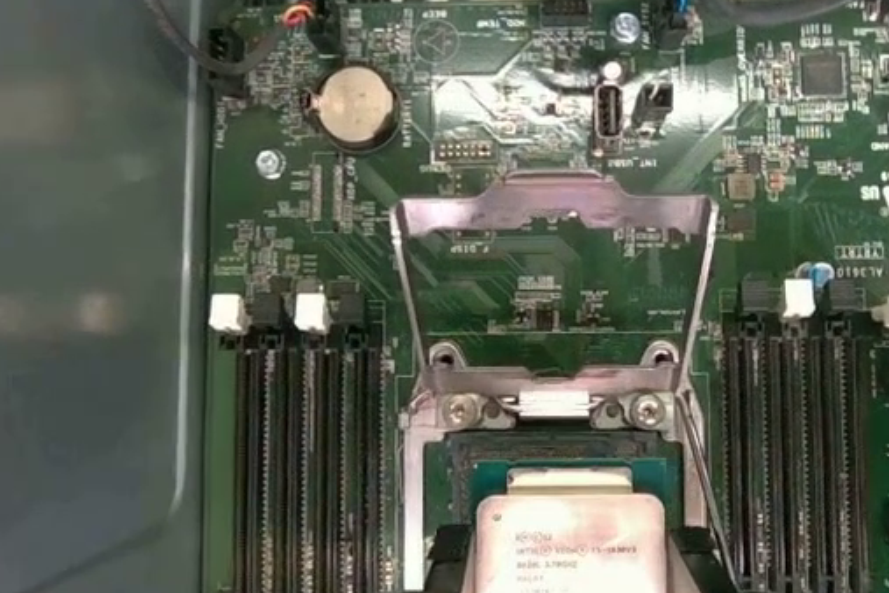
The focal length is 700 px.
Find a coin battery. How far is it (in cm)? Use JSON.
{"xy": [353, 106], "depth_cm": 17.8}
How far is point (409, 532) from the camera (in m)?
0.17
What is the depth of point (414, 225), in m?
0.18
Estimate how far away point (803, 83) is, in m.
0.18
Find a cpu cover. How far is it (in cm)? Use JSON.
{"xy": [551, 202], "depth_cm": 18.5}
